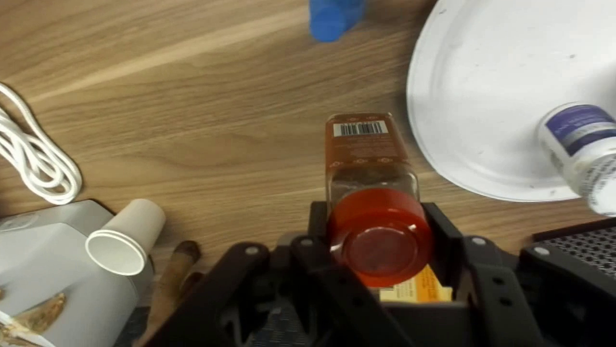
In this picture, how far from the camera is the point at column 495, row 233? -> 13.9 inches
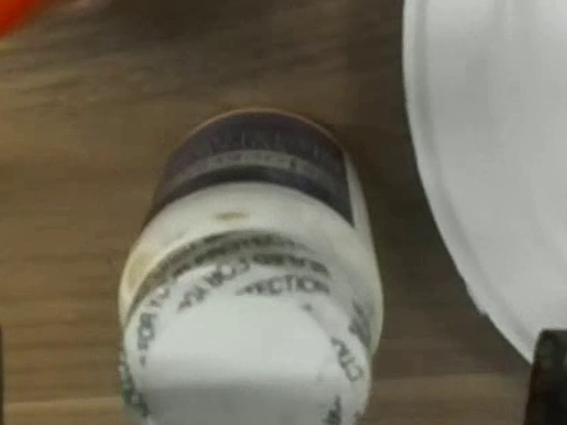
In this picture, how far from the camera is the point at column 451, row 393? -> 9.9 inches
